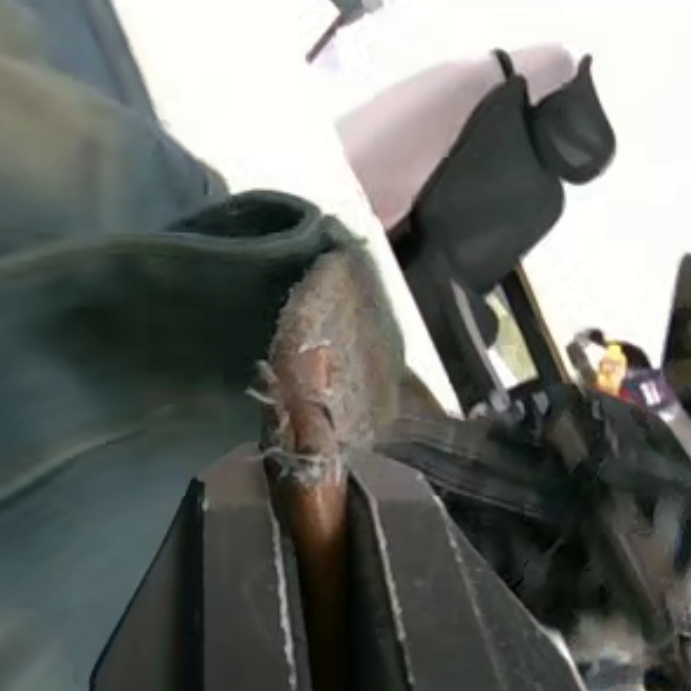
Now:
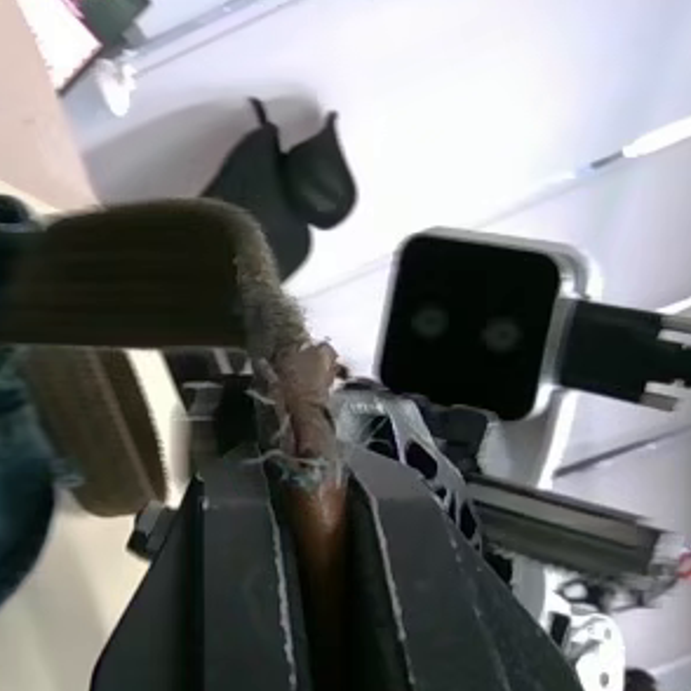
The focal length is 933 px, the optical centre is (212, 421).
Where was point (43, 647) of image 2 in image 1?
hidden
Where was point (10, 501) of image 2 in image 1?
hidden
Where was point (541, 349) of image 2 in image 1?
moved
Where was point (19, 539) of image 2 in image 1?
hidden
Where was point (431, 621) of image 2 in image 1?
on the gripper
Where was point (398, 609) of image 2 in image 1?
on the gripper
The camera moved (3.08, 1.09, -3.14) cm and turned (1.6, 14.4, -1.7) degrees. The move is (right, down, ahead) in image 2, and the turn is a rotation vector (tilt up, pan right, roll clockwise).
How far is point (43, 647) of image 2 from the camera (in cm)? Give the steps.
Match in image 1: hidden, so can't triangulate
Depth by eye: about 31.0 cm
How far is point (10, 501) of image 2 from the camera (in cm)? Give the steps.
Match in image 1: hidden, so can't triangulate
Depth by eye: about 28.5 cm
